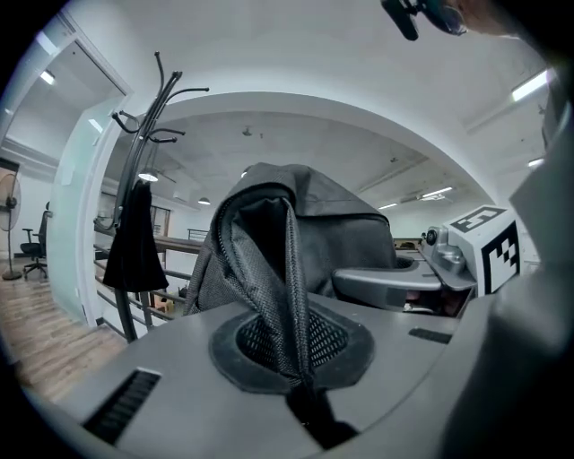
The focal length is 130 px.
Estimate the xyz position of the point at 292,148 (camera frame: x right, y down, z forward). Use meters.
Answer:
(0.180, -2.040, 3.243)

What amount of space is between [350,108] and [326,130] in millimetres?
2106

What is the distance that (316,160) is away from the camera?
3.683 meters

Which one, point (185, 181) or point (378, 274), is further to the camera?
point (185, 181)

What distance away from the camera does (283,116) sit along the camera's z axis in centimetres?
229.1

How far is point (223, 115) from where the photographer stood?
2.092 metres

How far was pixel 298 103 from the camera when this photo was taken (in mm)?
894

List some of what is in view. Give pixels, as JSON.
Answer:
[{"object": "black coat rack", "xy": [143, 134]}, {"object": "dark garment", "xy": [134, 242]}]

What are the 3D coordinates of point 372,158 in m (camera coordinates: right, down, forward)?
(2.483, -1.954, 3.246)

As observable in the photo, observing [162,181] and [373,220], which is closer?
[373,220]

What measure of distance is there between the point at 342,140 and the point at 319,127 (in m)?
0.689

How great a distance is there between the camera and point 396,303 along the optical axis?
8.2 centimetres

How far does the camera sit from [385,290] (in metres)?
0.088

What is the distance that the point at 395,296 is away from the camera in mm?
82

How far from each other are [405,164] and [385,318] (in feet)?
16.820

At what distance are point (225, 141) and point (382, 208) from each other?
7.312 meters

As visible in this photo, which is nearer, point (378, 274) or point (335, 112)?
point (378, 274)

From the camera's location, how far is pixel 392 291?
8.3 centimetres
